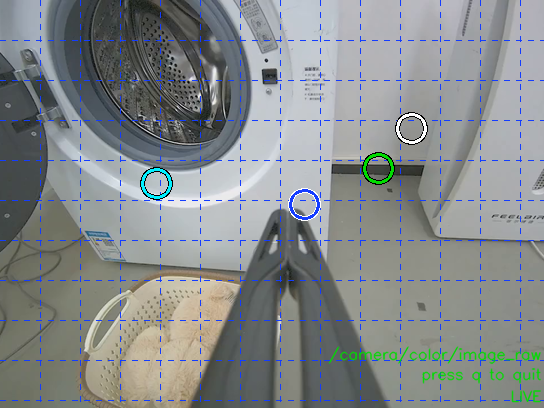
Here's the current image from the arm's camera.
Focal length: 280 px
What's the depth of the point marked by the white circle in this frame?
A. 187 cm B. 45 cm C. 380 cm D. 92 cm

D

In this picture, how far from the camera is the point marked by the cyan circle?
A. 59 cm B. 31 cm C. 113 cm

A

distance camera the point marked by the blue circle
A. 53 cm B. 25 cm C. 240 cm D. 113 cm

A

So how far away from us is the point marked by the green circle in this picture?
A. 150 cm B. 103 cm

B

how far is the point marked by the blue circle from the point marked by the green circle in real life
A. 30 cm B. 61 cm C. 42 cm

B

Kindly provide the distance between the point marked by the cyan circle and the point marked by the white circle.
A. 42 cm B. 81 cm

B

